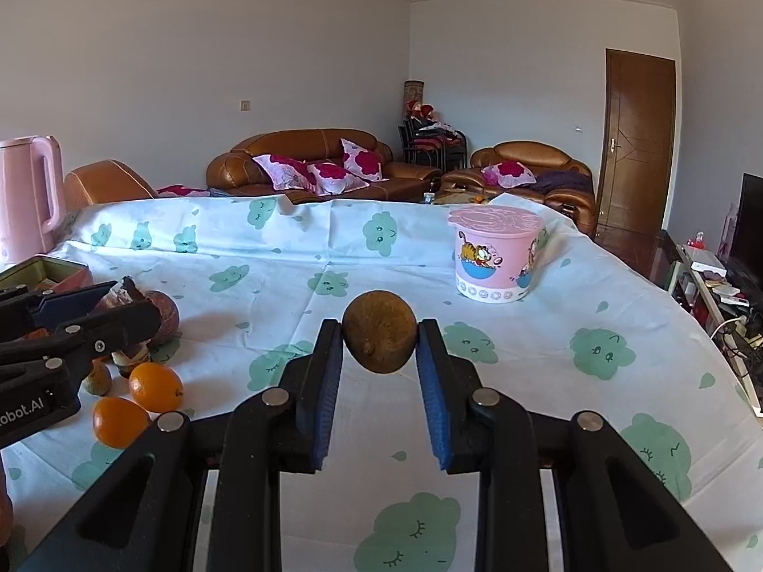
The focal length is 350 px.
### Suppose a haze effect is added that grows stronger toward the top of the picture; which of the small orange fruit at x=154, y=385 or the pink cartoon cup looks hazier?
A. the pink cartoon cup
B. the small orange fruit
A

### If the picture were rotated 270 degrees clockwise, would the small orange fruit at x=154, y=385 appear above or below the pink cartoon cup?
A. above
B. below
B

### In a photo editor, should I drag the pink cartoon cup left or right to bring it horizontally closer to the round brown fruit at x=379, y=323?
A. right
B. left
B

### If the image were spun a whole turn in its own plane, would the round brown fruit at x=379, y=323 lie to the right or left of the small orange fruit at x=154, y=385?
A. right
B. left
A

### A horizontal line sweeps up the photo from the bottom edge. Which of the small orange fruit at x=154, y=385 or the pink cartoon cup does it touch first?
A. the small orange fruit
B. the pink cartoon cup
A

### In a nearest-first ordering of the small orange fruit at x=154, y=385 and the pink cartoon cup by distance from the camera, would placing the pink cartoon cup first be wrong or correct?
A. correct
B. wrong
B

